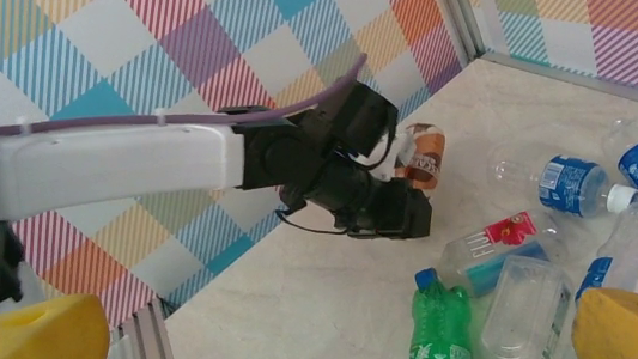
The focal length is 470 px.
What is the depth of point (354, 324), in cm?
57.2
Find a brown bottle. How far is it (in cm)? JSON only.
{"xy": [421, 150], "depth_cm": 56.8}
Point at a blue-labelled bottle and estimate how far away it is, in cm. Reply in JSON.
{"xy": [571, 181], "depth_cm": 50.7}
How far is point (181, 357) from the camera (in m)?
0.66
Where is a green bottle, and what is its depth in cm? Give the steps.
Position in the image: (439, 347)
Endpoints: (411, 347), (472, 347)
Span in the image = 472 - 411 = 61 px
True span ~ 5.8 cm
Depth = focal length * true span / span in the image = 470 * 5.8 / 61 = 44.7 cm
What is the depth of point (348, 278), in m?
0.63
